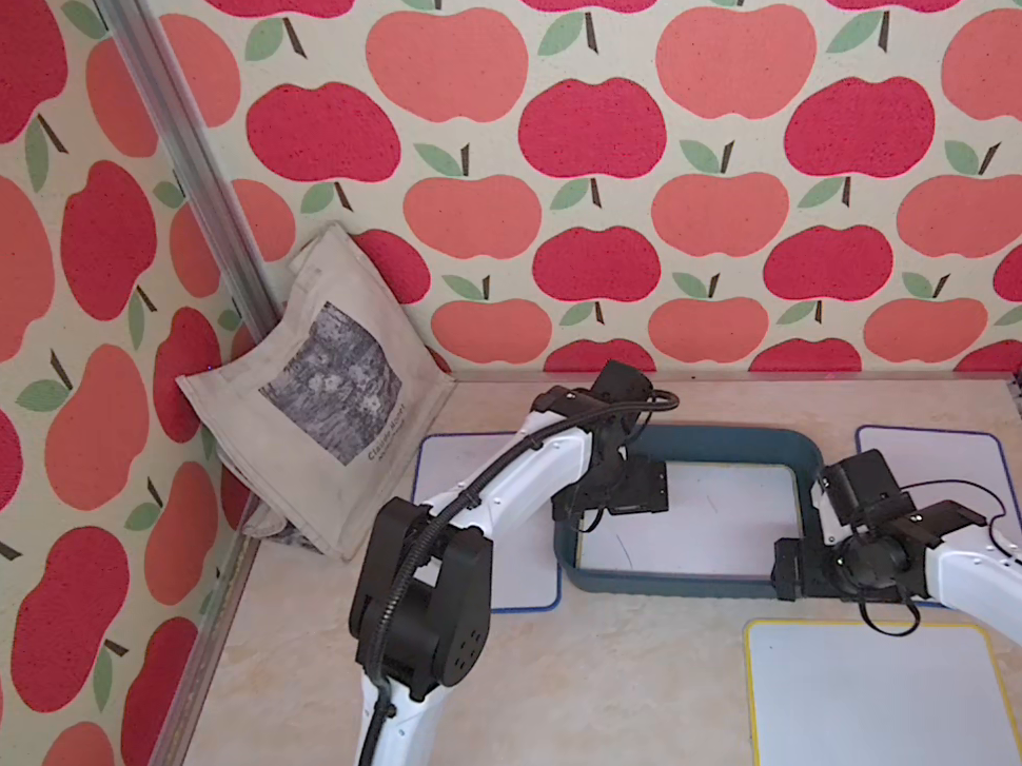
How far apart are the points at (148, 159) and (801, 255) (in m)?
0.850
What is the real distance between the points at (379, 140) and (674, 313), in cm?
47.4
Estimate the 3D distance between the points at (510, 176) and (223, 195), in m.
0.375
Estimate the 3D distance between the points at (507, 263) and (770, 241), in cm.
38.1
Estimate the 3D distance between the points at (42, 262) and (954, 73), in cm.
100.5
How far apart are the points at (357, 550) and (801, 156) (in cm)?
78.2
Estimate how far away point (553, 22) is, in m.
0.886
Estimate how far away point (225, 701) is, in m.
0.899
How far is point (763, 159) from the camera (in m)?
1.005
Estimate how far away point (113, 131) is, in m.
0.819
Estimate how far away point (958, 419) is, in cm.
118.0
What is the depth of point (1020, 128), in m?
0.968
